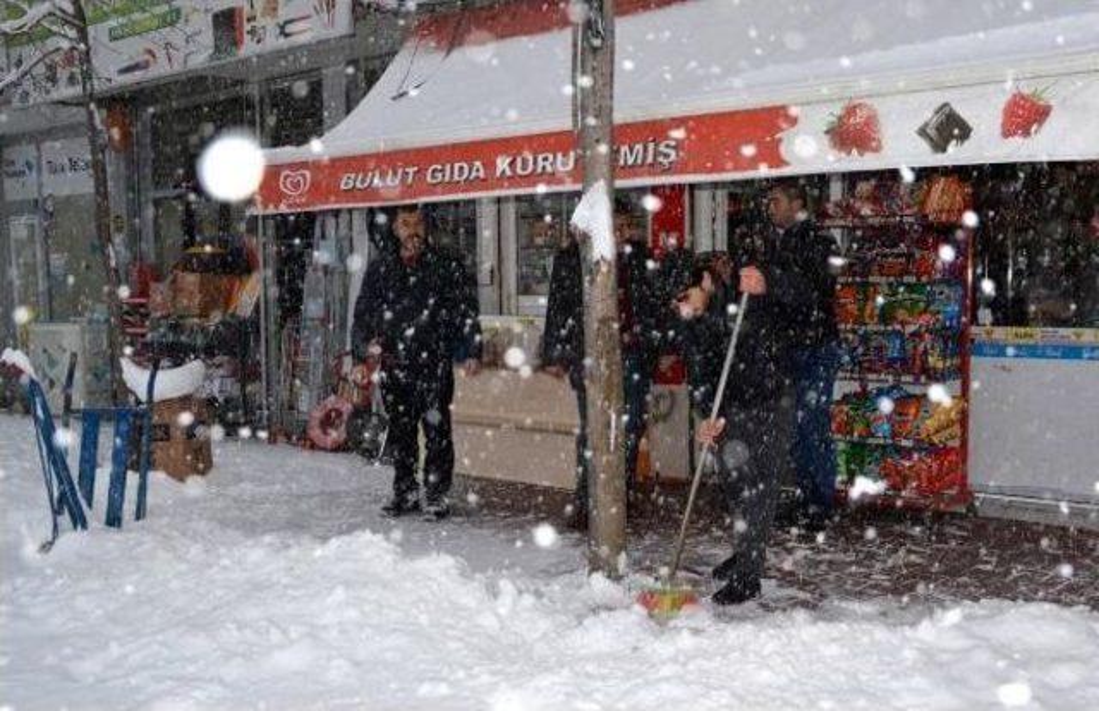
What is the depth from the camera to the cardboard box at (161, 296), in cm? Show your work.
Edges: (161, 281), (159, 316)
Physical size parallel to the image plane ≈ 36.3 cm
Apparent size = sqrt((161 - 159)^2 + (316 - 281)^2) = 35 px
Focal length ≈ 1060 px
Depth = focal length * physical size / apparent size = 1060 * 36.3 / 35 = 1099.4 cm
